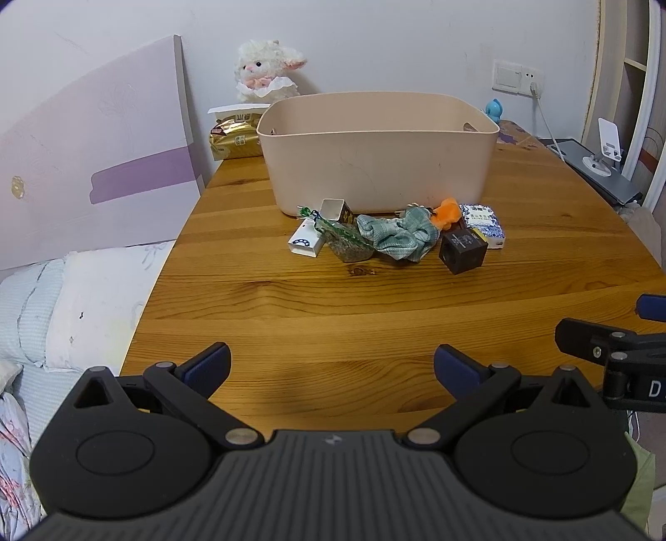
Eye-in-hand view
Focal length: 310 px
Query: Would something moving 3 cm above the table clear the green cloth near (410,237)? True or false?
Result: False
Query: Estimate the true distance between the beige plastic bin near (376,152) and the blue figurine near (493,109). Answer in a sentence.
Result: A straight line from the beige plastic bin near (376,152) to the blue figurine near (493,109) would be 53.7 cm long.
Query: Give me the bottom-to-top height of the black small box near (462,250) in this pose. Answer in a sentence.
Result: In this pose, the height of the black small box near (462,250) is 3.2 cm.
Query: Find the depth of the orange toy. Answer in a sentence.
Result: From where the picture was taken, the orange toy is about 32.7 cm away.
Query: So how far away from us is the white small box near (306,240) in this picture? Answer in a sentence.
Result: The distance between the camera and the white small box near (306,240) comes out to 33.1 cm.
